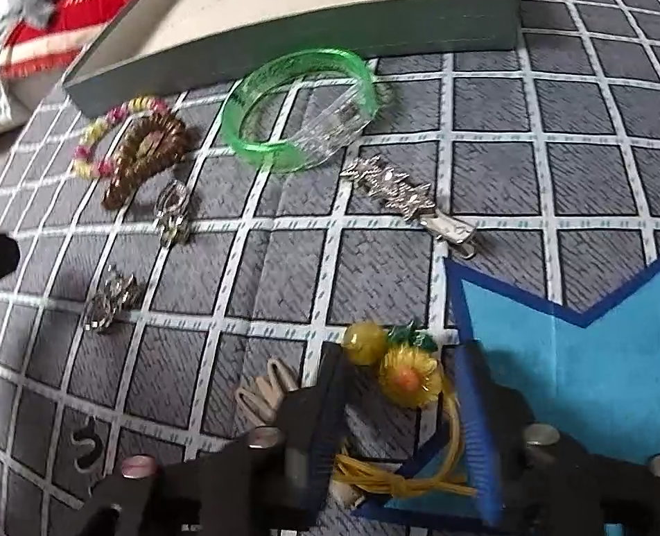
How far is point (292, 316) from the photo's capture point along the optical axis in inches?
5.84

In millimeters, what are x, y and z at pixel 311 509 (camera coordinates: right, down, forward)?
(-5, 44, 70)

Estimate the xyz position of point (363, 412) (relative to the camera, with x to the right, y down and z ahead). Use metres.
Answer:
(0.009, 0.045, 0.127)

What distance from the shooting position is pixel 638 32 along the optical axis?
173 millimetres

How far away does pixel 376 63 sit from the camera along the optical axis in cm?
20.3

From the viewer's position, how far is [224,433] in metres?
0.135

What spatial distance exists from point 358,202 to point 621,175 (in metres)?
0.107

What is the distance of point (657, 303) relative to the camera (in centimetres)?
11.3

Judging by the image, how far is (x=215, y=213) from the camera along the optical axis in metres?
0.181

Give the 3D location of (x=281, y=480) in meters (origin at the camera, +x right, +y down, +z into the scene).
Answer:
(-0.010, 0.041, 0.075)

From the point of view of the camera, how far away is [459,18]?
0.174m

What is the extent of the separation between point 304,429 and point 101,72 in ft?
0.816

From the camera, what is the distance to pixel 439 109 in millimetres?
175

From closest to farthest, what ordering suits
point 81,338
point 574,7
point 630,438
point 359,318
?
point 630,438 < point 359,318 < point 81,338 < point 574,7

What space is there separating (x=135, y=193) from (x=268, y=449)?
171 millimetres

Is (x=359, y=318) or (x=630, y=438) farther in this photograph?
(x=359, y=318)

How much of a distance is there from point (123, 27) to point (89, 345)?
261 mm

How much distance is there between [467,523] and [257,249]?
4.79 inches

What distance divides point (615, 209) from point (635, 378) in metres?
0.065

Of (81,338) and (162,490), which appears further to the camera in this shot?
(81,338)

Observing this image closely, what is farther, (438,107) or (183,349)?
(438,107)

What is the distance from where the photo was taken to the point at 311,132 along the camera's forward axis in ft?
0.560

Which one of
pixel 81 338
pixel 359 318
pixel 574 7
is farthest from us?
pixel 574 7
